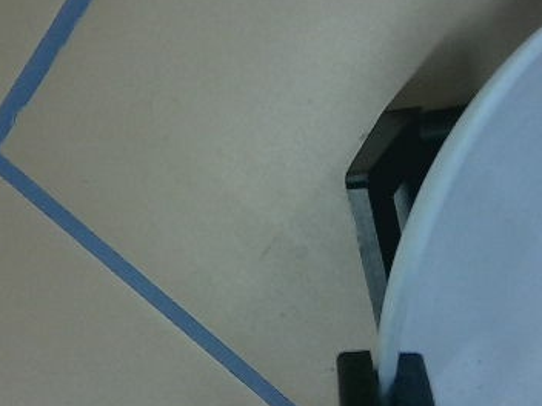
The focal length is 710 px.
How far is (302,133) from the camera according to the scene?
0.299m

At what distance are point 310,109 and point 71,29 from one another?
0.112 metres

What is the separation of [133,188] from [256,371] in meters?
0.106

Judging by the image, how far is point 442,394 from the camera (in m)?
0.188

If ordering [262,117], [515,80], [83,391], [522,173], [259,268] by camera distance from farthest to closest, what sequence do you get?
1. [83,391]
2. [259,268]
3. [262,117]
4. [522,173]
5. [515,80]

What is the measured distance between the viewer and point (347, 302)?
1.059 feet

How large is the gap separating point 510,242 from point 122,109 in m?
0.196

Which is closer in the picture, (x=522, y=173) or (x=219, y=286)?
(x=522, y=173)

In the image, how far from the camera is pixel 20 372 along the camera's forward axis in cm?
40.0

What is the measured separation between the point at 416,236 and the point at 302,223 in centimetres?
15.9

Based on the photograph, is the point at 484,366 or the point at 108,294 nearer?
the point at 484,366

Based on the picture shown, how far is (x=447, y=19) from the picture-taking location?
10.36 inches

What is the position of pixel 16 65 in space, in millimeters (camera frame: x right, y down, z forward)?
(-116, -63, 330)

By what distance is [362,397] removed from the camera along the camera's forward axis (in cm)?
13.9

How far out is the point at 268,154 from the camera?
0.308 m

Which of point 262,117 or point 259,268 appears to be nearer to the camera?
point 262,117

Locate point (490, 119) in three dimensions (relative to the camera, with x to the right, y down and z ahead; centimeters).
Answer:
(5.0, -1.9, 16.0)

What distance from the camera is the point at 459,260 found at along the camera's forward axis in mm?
180

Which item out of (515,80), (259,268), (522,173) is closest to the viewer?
(515,80)

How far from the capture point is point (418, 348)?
18.2 centimetres

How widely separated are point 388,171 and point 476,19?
73 mm

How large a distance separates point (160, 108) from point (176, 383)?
143mm

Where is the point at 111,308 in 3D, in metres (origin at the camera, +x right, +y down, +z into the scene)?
(-0.078, 0.051, 0.366)
